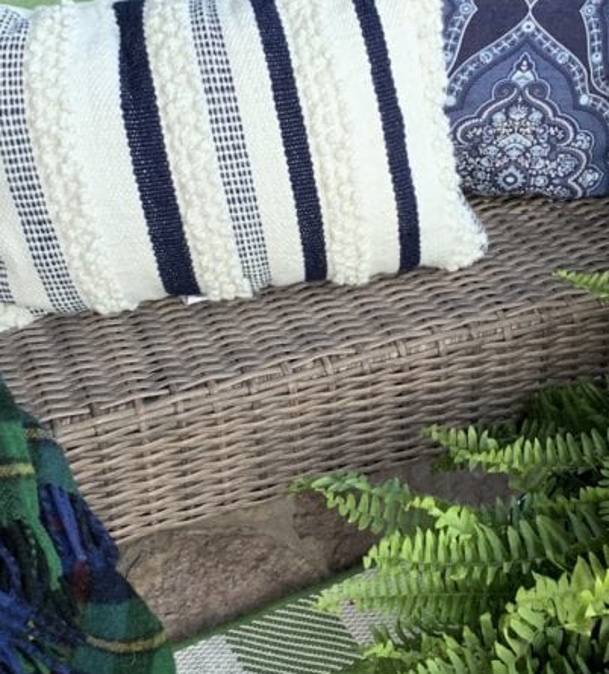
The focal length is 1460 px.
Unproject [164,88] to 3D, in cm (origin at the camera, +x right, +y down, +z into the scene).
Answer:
(-12, -21, 121)

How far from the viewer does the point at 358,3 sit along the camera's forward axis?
1246mm

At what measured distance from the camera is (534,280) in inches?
52.9

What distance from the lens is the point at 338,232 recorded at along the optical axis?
1268mm

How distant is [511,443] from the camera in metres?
1.24

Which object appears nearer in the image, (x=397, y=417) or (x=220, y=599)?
(x=397, y=417)

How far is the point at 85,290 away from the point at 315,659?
1.66 ft

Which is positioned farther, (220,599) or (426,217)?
(220,599)

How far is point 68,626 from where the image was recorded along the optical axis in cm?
127

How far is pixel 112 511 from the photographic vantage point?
1.28 metres

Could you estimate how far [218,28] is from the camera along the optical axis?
124 centimetres

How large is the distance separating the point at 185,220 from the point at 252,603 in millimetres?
558

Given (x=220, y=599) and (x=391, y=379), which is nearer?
(x=391, y=379)

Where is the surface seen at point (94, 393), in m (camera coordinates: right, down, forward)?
(-0.18, 0.05, 1.25)

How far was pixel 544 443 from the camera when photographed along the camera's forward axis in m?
1.21

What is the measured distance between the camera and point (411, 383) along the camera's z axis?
1308 mm

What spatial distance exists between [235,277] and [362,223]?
122mm

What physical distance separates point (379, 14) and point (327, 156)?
136 millimetres

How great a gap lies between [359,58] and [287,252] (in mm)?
180

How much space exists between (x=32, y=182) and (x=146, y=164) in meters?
0.10

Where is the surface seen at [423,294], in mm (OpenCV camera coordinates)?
(108, -39, 1334)
